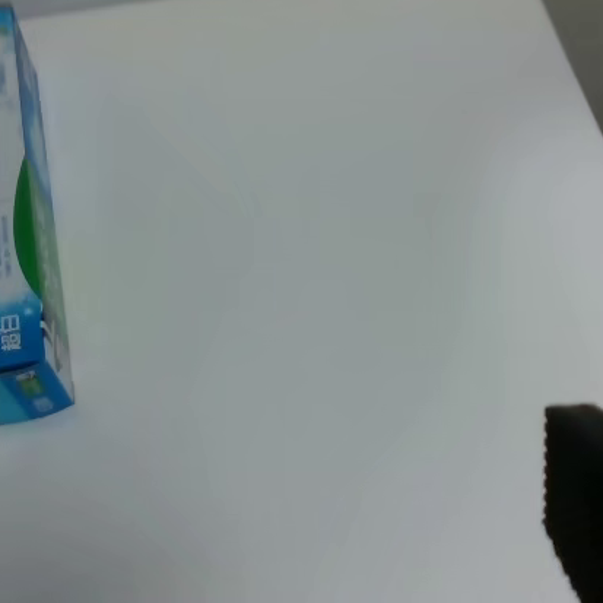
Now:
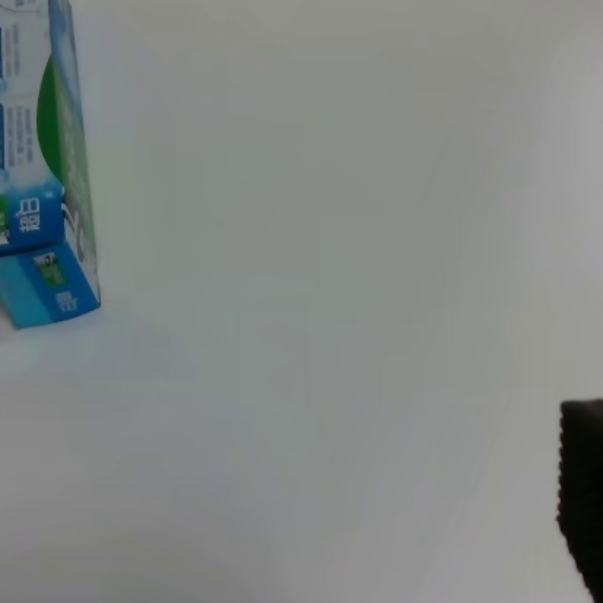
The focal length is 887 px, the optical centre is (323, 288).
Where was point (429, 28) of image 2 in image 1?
[387, 103]
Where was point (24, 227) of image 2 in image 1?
[5, 345]
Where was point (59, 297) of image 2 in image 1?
[36, 401]
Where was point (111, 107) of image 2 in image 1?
[80, 183]
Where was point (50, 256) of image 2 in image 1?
[30, 373]
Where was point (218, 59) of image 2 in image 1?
[183, 130]
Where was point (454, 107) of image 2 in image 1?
[408, 193]
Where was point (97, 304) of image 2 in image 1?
[70, 402]
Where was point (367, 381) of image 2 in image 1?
[320, 483]
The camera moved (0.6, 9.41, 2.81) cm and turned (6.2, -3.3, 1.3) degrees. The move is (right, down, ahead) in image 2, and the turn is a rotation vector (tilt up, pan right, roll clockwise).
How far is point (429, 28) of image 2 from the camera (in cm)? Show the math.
Match in image 1: (387, 103)
Lens distortion: small
With the camera's turn undone = (387, 103) rotated by (-6.2, 3.3, -1.3) degrees = (434, 199)
Shift in y = 199 - 28 = 171 px
Pixels from centre = 199 - 288 = -89 px
Depth = (focal length * move down - pixels from centre * move ahead) / shift = (887 * 9.41 - (-89) * 2.81) / 171 = (8346.67 - (-250.09)) / 171 = 8596.76 / 171 = 50.3 cm
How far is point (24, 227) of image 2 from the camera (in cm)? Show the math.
Match in image 1: (5, 345)
Lens distortion: small
With the camera's turn undone = (5, 345) rotated by (-6.2, 3.3, -1.3) degrees = (60, 447)
Shift in y = 447 - 227 = 220 px
Pixels from centre = 447 - 288 = 159 px
Depth = (focal length * move down - pixels from centre * move ahead) / shift = (887 * 9.41 - 159 * 2.81) / 220 = (8346.67 - 446.79) / 220 = 7899.88 / 220 = 35.9 cm
